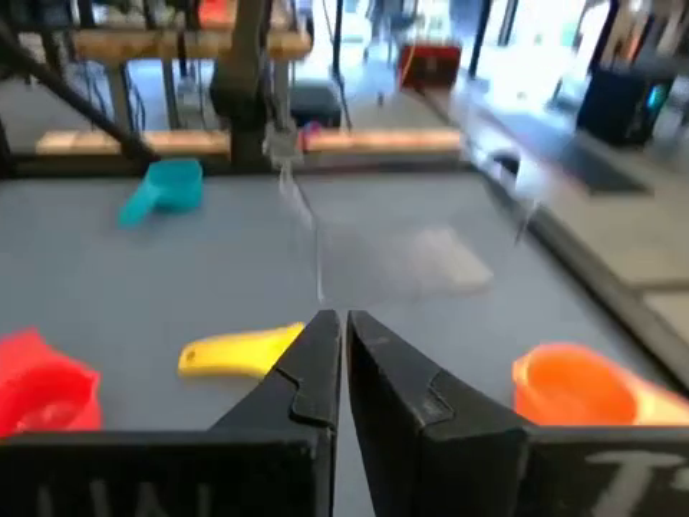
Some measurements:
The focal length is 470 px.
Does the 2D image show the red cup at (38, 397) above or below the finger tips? below
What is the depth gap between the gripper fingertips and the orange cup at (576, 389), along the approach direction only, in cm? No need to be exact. about 21 centimeters
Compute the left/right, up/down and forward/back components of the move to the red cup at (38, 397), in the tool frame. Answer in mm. 218 millimeters to the left, 168 millimeters down and 198 millimeters forward
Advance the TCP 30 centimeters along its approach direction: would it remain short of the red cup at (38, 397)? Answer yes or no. no
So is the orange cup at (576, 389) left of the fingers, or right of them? right
